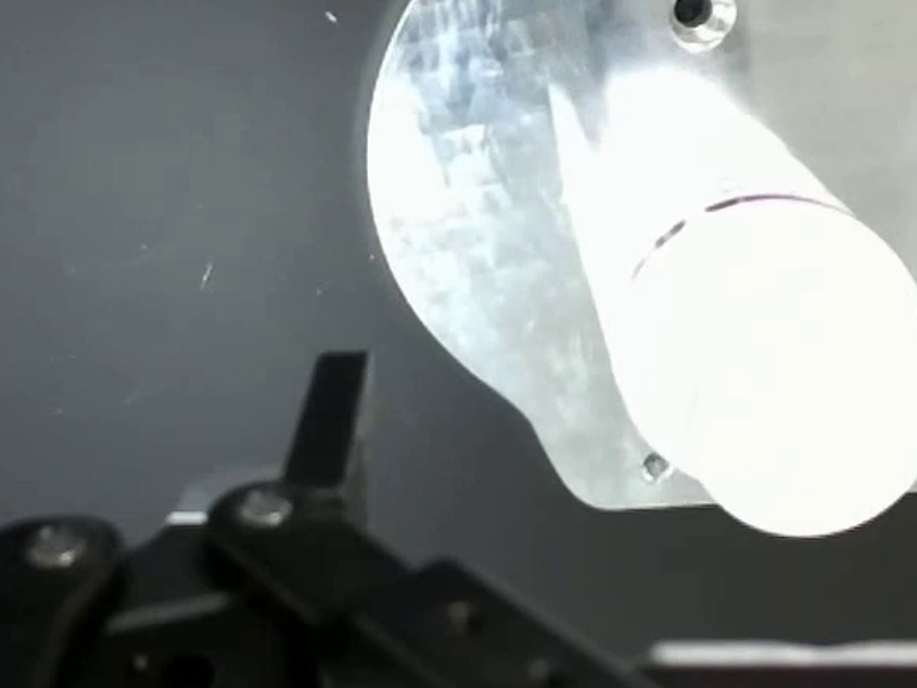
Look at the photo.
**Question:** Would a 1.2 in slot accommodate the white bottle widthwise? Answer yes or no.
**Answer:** No.

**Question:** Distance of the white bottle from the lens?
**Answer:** 7.7 in.

